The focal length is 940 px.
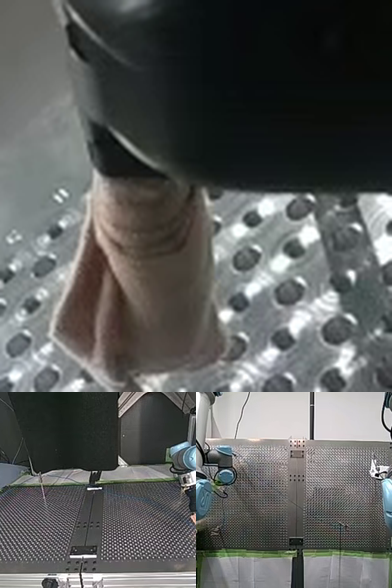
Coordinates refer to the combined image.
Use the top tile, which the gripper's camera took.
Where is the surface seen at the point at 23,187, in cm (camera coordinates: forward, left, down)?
(32.3, 5.7, -0.2)

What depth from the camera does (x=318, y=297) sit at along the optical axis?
22.6 cm

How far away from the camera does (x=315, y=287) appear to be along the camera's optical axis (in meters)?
0.23

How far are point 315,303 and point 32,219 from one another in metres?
0.12

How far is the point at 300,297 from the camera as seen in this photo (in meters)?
0.23

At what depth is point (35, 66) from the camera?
1896 millimetres

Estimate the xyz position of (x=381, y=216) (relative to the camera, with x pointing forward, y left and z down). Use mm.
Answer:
(233, -46, 5)

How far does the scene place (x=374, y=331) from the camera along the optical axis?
0.690ft

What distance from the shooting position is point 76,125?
333 mm

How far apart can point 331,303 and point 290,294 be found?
0.041 feet

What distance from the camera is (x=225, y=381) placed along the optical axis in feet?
0.73

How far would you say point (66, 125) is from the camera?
33.6 cm

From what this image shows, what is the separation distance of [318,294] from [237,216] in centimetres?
4.3

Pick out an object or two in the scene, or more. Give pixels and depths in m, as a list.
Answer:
- thin metal post (362,269): 0.225 m
